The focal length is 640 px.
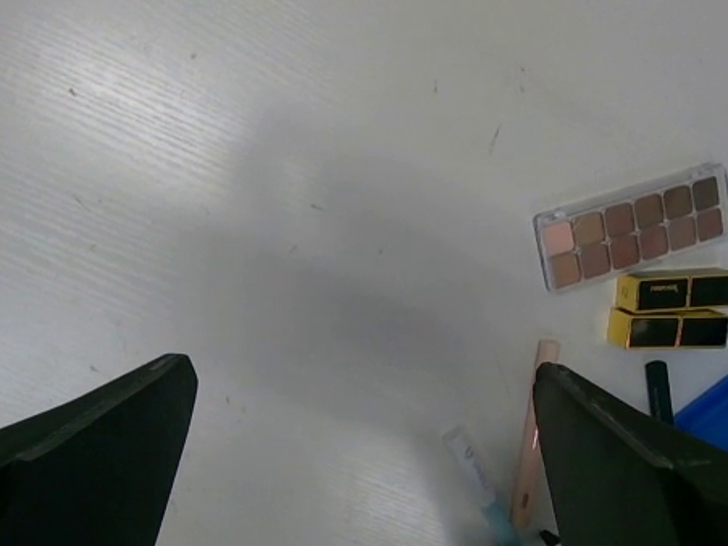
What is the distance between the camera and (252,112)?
0.350 meters

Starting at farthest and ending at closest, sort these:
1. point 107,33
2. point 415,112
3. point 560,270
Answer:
1. point 560,270
2. point 415,112
3. point 107,33

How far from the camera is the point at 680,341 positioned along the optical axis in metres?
0.397

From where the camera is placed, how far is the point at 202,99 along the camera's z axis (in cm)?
34.5

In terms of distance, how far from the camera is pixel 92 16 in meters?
0.329

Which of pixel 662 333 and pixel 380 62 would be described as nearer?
pixel 380 62

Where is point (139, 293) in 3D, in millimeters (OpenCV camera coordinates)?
(-124, 11, 356)

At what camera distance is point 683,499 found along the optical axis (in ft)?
0.244

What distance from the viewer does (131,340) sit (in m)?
0.359

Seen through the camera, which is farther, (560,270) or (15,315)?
(560,270)

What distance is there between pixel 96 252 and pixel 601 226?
0.975 ft

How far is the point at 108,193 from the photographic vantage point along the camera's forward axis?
0.344 metres

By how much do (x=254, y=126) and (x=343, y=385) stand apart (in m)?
0.159

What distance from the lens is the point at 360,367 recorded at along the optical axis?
0.385m

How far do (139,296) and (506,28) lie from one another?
0.257 m

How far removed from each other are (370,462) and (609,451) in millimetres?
314

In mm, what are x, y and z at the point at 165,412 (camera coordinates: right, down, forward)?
(-41, 29, 133)

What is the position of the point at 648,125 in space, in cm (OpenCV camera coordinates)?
(17.6, -9.1, 39.0)

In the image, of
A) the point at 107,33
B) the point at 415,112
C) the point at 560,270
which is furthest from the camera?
the point at 560,270

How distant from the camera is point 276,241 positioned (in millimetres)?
364

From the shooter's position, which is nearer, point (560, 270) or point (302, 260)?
point (302, 260)

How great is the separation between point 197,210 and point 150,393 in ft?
0.792

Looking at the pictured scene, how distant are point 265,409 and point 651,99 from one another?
0.991 feet
